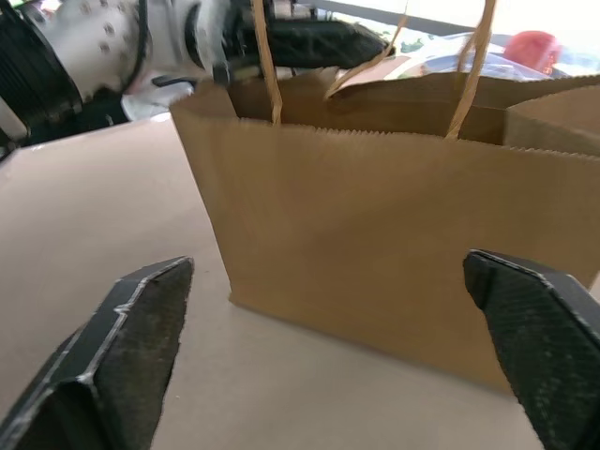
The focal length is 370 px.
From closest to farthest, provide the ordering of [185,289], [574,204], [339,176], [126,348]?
[126,348]
[185,289]
[574,204]
[339,176]

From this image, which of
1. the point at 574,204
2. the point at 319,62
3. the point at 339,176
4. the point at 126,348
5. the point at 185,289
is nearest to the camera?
the point at 126,348

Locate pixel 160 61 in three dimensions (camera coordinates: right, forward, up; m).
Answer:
(-0.094, 0.257, 0.115)

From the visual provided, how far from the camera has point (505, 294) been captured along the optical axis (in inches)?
3.28

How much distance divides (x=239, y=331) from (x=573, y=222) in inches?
7.58

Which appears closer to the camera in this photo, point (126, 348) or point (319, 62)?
point (126, 348)

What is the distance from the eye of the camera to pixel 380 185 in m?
0.160

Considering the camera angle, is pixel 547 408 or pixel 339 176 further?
pixel 339 176

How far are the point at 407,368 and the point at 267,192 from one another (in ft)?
0.412

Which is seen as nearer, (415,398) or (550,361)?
(550,361)

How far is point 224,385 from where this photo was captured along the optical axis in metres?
0.215

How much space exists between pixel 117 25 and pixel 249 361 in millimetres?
228

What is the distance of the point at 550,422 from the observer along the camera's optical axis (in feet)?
0.226

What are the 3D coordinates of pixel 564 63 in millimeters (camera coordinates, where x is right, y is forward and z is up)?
(335, 454, 201)

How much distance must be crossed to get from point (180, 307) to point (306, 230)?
0.108 metres

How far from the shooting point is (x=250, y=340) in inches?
9.41

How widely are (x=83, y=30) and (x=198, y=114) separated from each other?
105 millimetres

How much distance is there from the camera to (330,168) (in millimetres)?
166

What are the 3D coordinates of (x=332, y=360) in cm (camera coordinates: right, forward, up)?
(2.2, 22.0, -8.1)

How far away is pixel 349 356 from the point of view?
0.220 meters

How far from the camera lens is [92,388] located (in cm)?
5.8

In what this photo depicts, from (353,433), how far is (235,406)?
6.5 cm

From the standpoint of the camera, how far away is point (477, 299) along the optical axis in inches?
3.76
